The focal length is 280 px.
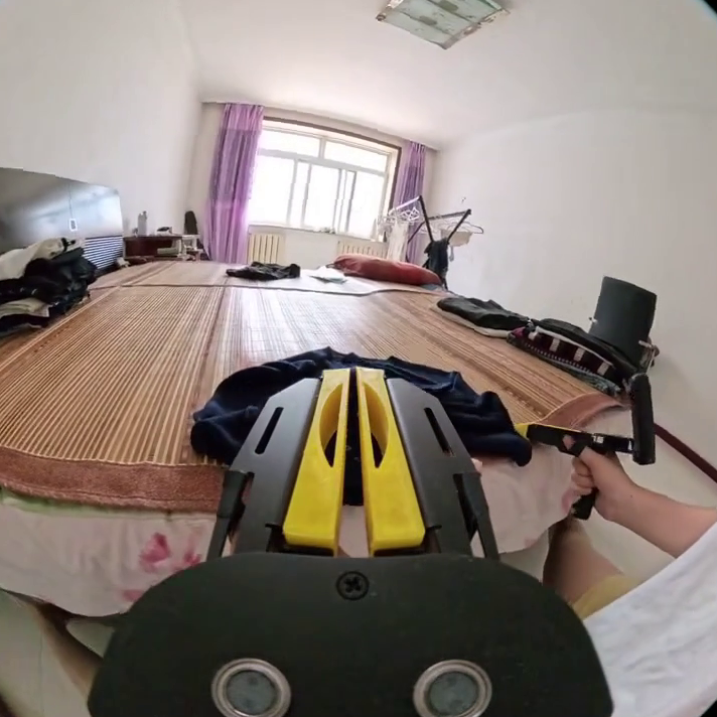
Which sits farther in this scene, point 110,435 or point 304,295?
point 304,295

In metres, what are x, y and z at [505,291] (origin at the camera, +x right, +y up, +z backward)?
(2.323, 1.073, -4.125)

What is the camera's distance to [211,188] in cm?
446.9

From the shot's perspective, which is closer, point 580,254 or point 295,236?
point 580,254

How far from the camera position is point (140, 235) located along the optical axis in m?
2.58

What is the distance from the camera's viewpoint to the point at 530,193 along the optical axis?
3.42 metres

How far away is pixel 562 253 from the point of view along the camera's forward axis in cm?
312.4

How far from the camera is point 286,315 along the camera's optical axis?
1.13 meters

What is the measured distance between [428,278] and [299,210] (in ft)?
13.38

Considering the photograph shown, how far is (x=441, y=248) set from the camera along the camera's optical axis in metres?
4.08

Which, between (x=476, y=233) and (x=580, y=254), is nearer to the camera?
(x=580, y=254)

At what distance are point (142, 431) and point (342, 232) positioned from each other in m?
6.07

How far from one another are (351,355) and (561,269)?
3.82 metres

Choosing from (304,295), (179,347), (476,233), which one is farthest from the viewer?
(476,233)

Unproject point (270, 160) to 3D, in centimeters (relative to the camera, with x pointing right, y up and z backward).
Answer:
(-174.5, 401.7, -481.3)

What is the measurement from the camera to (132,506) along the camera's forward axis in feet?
0.88

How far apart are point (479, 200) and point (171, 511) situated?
5.63 m

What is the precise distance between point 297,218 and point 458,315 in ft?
16.80

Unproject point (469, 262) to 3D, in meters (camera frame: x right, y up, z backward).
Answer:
(2.012, 1.744, -4.784)

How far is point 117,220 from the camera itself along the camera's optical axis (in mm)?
2023

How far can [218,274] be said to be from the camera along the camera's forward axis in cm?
183.1

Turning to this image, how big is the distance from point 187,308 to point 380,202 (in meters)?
5.86

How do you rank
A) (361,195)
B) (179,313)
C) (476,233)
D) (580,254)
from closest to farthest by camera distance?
(179,313), (580,254), (476,233), (361,195)
